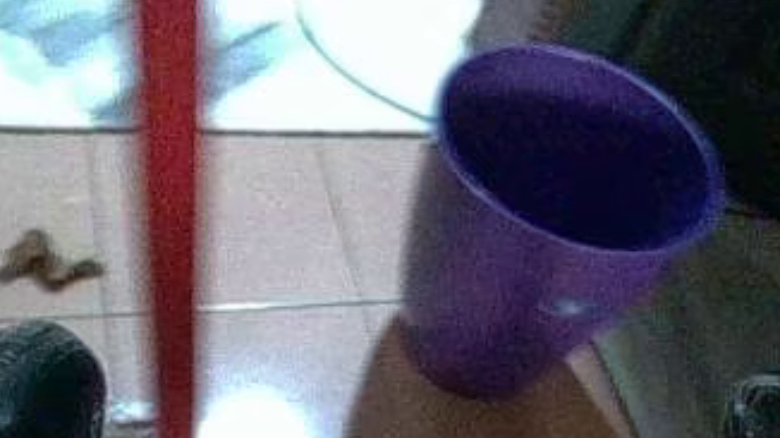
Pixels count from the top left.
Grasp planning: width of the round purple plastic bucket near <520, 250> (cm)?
Approx. 33.3 cm
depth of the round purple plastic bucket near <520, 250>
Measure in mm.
Approx. 825 mm
